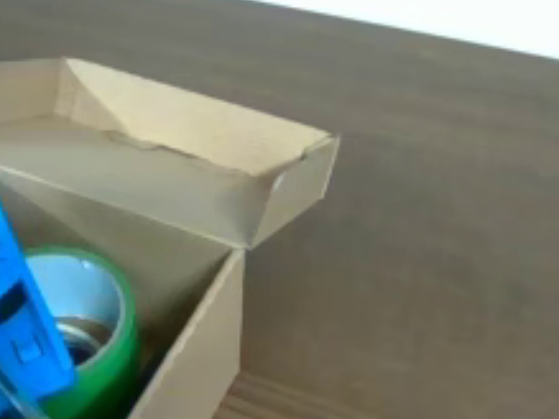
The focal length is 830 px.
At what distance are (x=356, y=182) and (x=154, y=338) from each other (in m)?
0.202

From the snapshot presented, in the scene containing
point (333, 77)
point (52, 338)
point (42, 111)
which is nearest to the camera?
point (52, 338)

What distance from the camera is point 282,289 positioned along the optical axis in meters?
0.515

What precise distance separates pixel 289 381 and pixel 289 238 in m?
0.114

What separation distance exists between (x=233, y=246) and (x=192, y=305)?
5.5 centimetres

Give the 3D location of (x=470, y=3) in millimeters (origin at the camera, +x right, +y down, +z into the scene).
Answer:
(154, -166, 716)

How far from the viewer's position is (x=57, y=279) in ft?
1.390

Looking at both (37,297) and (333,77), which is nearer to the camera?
(37,297)

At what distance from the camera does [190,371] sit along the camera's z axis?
0.381m

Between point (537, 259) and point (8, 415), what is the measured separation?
35.2cm

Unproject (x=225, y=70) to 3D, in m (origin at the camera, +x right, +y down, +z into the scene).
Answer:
(-0.045, -0.111, 0.686)

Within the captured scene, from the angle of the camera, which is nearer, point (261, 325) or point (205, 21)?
point (261, 325)

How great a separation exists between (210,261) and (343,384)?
116 mm

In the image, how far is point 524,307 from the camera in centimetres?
51.7

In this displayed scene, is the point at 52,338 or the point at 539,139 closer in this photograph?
the point at 52,338

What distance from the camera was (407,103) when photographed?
0.665 metres

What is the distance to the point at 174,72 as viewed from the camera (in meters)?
0.679

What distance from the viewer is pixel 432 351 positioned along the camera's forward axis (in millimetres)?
489

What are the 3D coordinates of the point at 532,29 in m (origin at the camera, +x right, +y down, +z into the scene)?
(0.203, -0.144, 0.713)

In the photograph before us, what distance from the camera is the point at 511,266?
54.3cm

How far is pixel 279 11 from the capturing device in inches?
29.74

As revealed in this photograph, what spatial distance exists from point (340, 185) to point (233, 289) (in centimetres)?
20.4

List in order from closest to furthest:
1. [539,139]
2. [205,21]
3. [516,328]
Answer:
[516,328] < [539,139] < [205,21]
